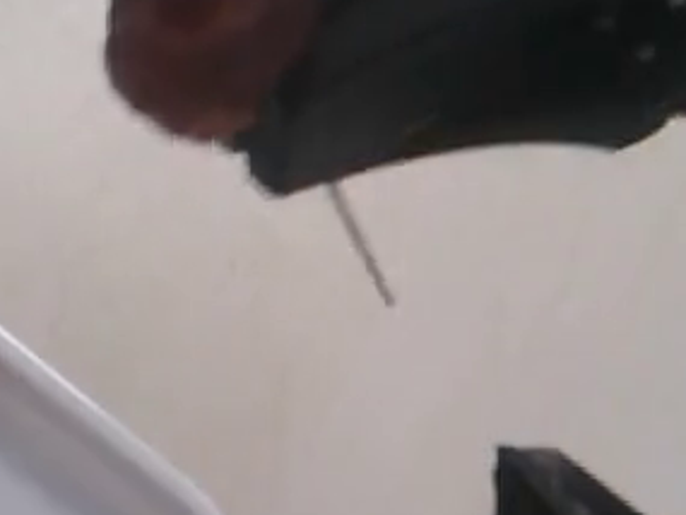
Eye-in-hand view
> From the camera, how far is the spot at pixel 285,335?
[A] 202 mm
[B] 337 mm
[B] 337 mm
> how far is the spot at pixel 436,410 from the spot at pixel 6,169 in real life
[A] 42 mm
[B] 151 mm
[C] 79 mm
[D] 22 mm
[B] 151 mm
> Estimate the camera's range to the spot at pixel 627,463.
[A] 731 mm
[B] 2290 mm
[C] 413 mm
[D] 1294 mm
[C] 413 mm
